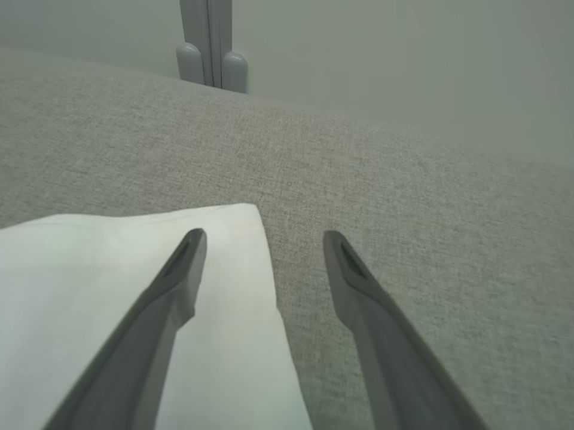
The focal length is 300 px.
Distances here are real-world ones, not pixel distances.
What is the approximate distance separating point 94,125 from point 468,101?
0.476m

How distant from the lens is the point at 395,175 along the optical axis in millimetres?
192

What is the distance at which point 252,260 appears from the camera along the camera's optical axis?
5.45 inches

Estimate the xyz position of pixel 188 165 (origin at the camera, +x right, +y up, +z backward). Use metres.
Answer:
(-0.059, 0.030, -0.171)

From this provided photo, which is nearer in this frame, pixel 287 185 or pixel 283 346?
pixel 283 346

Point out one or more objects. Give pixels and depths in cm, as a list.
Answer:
- grey upright post (216, 42): 42.3 cm
- pale plain wall (439, 60): 40.4 cm

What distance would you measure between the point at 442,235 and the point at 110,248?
170 millimetres

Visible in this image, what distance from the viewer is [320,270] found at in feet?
0.467

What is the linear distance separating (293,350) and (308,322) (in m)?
0.014

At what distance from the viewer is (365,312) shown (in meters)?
0.077

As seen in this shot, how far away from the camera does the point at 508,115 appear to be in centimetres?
45.0

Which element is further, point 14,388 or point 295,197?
point 295,197

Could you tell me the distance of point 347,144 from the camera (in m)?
0.204

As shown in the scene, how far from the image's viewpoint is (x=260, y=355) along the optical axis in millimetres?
116

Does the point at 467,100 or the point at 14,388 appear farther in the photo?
the point at 467,100

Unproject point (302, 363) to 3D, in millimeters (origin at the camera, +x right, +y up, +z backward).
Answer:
(6, -58, -117)

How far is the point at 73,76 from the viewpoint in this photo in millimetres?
210

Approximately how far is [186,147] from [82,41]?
17.42 inches
